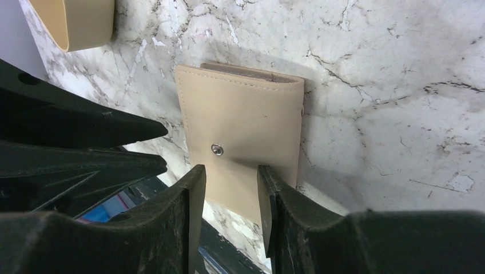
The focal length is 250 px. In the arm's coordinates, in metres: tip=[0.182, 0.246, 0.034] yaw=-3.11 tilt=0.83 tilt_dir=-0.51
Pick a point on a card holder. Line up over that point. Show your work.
Card holder: at (240, 122)
Where the gripper would land: (243, 162)
Error right in the picture ≈ 0.000 m
Error up in the picture ≈ 0.028 m
Picture right, in the arm's axes = (cos(yaw), sin(yaw)) = (cos(-3.11), sin(-3.11)) = (-1.000, -0.032)
Picture up, in the arm's axes = (-sin(yaw), cos(yaw)) = (0.032, -1.000)
Move = error right * picture right + error up * picture up = 0.000 * (-1.000, -0.032) + 0.028 * (0.032, -1.000) = (0.001, -0.028) m
New position = tip + move = (0.182, 0.246) + (0.001, -0.028) = (0.183, 0.218) m
Distance to move = sqrt(0.001^2 + (-0.028)^2) = 0.028 m
Lined up to begin with (within 0.02 m)? 0.028 >= 0.02, so no
